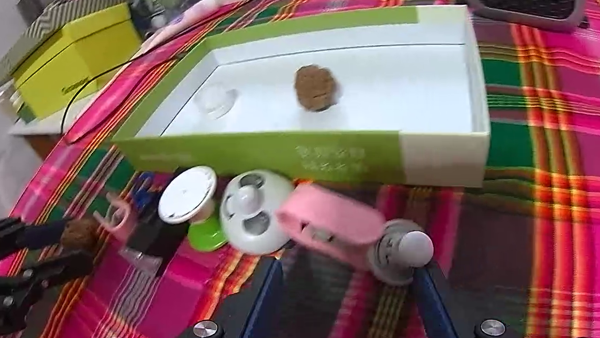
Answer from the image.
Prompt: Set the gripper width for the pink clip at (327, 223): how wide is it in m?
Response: The width across the pink clip at (327, 223) works out to 0.025 m.

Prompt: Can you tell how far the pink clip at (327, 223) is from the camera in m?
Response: From where the picture was taken, the pink clip at (327, 223) is about 0.126 m away.

